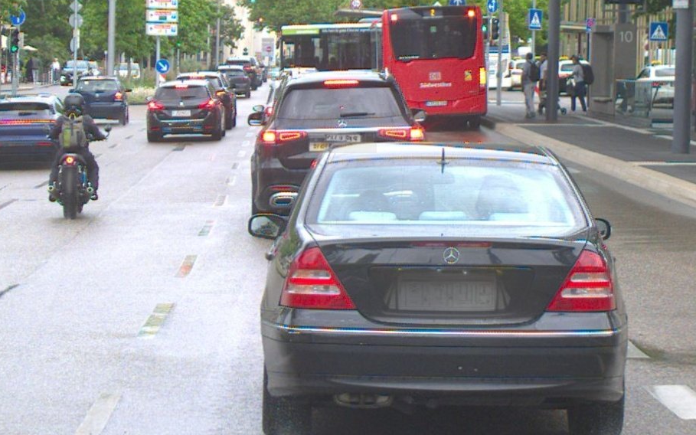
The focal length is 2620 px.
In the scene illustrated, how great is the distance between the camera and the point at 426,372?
11138mm

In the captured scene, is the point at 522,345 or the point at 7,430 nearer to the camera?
the point at 522,345

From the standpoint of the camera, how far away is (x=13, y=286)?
21.3 metres

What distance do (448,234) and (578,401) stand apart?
0.89 metres

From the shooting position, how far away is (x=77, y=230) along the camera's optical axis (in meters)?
29.0

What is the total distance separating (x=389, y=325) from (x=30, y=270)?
1253 cm

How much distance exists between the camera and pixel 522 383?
36.3ft

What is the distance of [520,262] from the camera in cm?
1113

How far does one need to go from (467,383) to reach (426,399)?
0.21 metres

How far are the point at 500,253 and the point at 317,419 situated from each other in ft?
4.22

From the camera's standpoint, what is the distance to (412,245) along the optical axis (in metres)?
11.1

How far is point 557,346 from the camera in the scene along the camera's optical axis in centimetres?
1106

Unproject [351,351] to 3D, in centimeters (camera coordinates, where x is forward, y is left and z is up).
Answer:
(1115, -1, -57)

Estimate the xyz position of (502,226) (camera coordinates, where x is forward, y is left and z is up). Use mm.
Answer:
(11277, -660, -38)

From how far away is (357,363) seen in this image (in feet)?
36.4

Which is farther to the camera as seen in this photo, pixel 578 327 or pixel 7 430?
pixel 7 430

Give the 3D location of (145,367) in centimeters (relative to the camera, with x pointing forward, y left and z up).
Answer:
(1499, 116, -86)

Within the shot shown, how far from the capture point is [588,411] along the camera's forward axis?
12.0 m

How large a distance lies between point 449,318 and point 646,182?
26.0 m

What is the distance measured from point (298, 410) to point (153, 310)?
7.37 m
